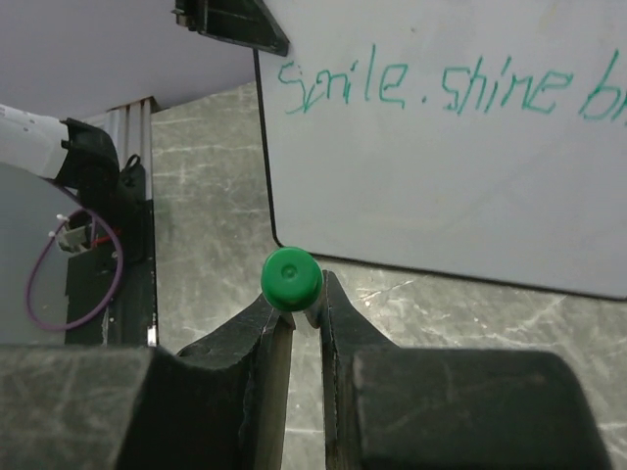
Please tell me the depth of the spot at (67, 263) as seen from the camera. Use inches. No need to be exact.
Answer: approximately 22 in
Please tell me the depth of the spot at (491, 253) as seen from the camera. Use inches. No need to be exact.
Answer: approximately 17 in
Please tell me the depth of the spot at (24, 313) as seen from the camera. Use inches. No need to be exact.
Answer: approximately 20 in
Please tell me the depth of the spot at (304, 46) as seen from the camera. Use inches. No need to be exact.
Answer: approximately 14 in
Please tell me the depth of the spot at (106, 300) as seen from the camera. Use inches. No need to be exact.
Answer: approximately 20 in
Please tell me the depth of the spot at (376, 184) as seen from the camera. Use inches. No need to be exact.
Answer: approximately 17 in
